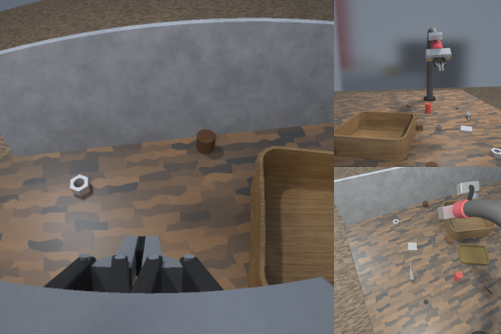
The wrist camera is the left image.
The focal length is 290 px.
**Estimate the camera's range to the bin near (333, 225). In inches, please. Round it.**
17 in

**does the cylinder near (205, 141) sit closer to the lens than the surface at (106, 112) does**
yes

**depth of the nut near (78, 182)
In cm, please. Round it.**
50 cm

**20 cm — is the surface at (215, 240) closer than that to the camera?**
no

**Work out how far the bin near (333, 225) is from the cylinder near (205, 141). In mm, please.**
273 mm

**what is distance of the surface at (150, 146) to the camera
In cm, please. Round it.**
56 cm

